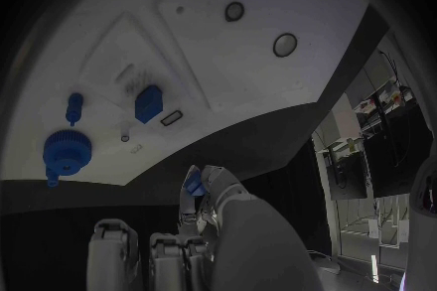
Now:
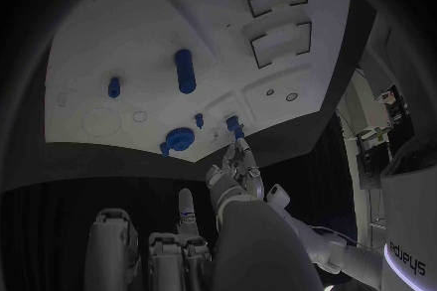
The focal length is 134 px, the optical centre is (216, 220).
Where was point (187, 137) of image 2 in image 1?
[71, 149]
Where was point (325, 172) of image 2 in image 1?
[296, 187]
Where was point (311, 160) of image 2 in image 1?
[281, 175]
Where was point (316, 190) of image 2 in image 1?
[287, 206]
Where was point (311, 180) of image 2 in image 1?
[282, 196]
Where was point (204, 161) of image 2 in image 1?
[137, 182]
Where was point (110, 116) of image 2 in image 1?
out of view
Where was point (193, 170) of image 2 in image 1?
[131, 194]
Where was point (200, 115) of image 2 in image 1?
[76, 97]
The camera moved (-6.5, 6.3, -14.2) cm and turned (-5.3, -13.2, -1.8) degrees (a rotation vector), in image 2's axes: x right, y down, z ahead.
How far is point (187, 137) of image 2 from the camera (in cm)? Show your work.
Same point in image 1: (71, 149)
Lens distortion: too large to triangulate
Depth by eye ≈ 24.7 cm
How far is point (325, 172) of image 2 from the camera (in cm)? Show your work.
Same point in image 1: (296, 187)
Lens distortion: too large to triangulate
Depth by eye ≈ 115.3 cm
